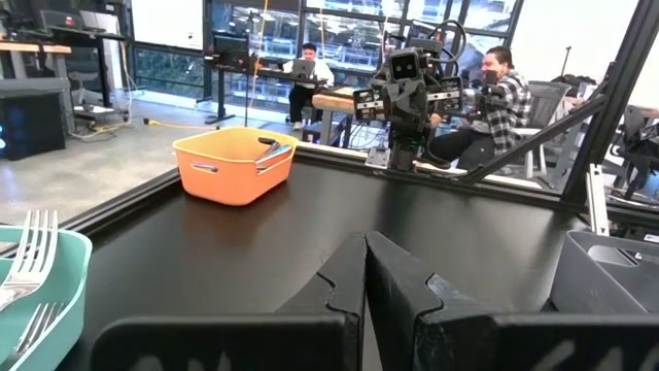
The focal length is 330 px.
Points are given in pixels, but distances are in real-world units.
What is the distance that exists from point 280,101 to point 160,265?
386.7cm

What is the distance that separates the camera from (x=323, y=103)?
1957mm

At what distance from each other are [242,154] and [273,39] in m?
3.88

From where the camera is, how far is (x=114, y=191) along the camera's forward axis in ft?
7.46

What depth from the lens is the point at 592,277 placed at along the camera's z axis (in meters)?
0.33

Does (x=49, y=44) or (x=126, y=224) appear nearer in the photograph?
(x=126, y=224)

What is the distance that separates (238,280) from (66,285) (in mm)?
145

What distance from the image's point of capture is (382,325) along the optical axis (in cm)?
8.2

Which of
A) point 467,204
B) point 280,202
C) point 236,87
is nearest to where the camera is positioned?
point 280,202

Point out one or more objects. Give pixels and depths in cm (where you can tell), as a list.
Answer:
- teal bin (37, 299)
- orange bin (234, 164): 47.4 cm

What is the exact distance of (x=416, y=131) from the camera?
0.70 metres

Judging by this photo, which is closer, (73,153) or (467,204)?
(467,204)

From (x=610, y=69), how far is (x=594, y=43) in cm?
381.4

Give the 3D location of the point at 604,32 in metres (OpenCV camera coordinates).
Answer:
(2.807, -1.614, 3.407)

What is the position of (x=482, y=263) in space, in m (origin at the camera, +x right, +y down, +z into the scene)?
(0.202, 0.101, 0.450)

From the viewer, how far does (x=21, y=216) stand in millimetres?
1854

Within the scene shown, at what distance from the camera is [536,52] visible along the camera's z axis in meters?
3.62

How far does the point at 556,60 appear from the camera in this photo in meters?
3.59
